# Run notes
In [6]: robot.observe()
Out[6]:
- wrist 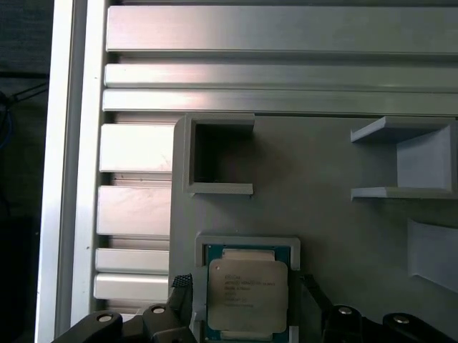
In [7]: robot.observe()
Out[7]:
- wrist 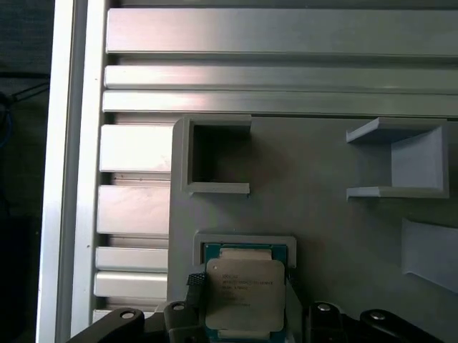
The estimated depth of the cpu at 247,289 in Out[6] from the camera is 6.0in.
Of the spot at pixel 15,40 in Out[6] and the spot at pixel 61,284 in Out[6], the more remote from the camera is the spot at pixel 15,40 in Out[6].
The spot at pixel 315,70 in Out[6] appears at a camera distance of 7.1in.
